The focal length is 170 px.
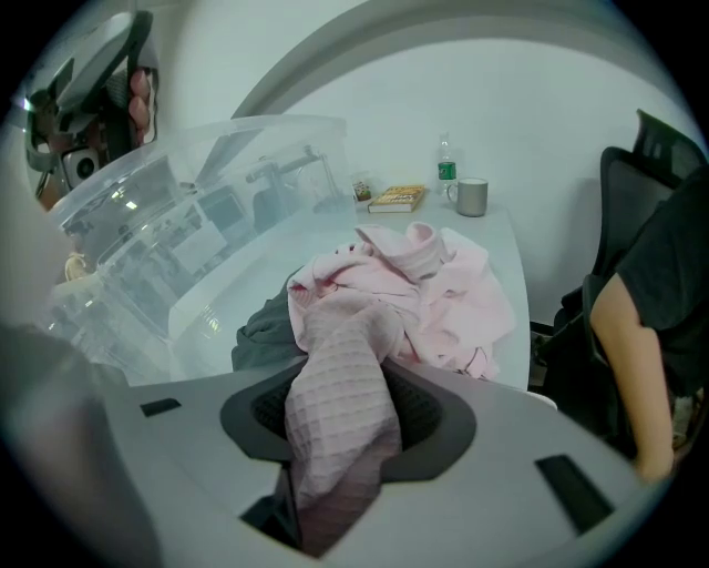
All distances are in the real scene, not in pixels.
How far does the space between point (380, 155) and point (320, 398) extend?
2.751 feet

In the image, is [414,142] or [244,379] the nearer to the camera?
[244,379]

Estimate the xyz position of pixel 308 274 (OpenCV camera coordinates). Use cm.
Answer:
(-3.4, -0.3, 13.2)

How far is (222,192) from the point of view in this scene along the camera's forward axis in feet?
1.42

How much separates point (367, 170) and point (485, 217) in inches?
22.46

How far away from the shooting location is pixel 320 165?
41.8 cm

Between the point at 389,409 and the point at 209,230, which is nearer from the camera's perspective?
the point at 389,409

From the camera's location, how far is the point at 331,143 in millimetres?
355

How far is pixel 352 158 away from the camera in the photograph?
70.7 cm

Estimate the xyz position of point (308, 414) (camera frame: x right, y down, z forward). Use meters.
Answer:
(-0.021, 0.067, 0.068)

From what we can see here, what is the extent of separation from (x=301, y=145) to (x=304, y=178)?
0.325 feet

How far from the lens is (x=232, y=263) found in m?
0.48

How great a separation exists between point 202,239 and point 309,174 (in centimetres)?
38.1

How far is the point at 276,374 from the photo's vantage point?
78 mm

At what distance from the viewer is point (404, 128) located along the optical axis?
503 millimetres

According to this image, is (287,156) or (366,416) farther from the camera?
(287,156)

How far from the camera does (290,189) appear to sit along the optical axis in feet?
1.71
